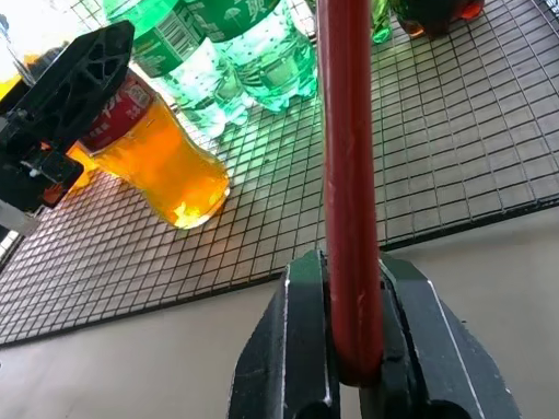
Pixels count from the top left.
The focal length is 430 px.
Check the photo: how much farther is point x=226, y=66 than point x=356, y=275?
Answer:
28.1 cm more distance.
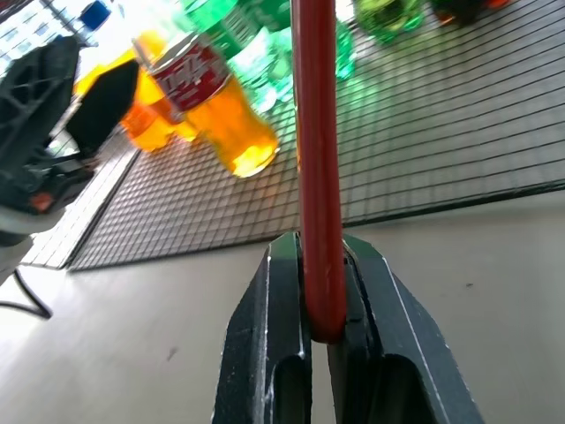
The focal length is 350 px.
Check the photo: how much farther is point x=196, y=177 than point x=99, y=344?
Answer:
7.7 cm more distance.
